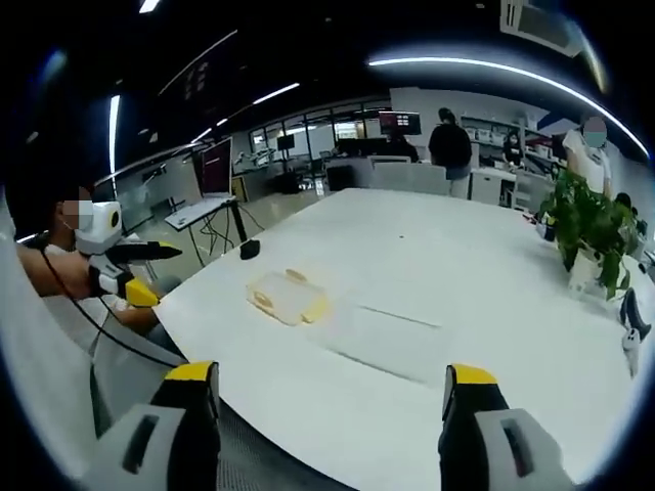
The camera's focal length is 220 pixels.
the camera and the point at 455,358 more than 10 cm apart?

Yes.

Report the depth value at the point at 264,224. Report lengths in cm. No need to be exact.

306 cm.

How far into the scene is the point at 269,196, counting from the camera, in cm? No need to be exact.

478 cm.

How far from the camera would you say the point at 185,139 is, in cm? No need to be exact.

405 cm.

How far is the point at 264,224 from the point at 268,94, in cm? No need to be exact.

319 cm.

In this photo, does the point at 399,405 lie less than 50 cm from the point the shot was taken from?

Yes.

